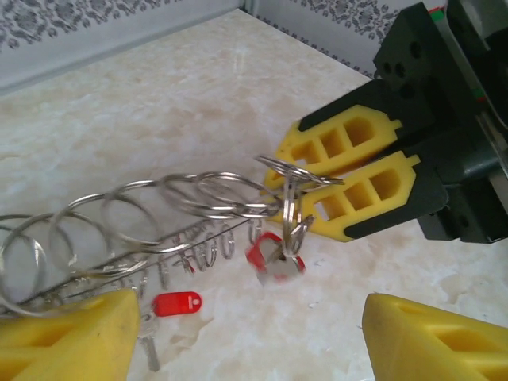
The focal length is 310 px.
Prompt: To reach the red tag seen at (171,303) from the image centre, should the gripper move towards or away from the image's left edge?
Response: Towards.

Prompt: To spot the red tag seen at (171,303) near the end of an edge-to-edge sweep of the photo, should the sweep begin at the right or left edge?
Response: Right.

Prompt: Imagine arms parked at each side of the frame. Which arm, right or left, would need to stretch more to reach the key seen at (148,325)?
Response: Right.

